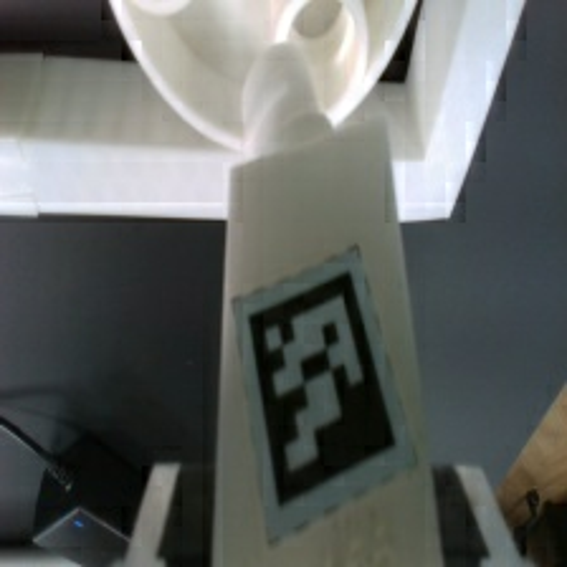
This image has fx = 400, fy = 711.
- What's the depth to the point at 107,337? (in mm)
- 244 mm
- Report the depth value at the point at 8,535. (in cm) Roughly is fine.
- 35 cm
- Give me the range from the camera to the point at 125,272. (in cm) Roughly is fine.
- 22 cm
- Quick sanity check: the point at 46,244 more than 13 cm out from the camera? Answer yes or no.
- yes
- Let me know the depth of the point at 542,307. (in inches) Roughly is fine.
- 10 in
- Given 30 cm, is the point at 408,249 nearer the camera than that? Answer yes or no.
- yes
